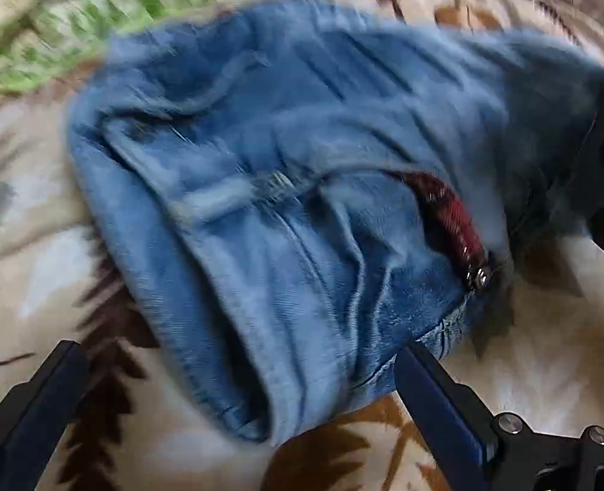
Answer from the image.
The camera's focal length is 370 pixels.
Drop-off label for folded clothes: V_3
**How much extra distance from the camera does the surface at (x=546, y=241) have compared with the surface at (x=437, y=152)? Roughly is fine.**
36 mm.

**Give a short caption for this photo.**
Rumpled denim on leaf-patterned fabric

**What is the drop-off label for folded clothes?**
V_3

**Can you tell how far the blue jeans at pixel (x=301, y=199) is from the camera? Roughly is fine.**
149 mm.

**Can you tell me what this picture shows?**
A crumpled blue denim garment lies on a cream, brown and green patterned fabric, with dark gripper fingers at the lower edge of the view.

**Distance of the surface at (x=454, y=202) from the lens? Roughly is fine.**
150 mm.

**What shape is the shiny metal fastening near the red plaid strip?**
Small and round

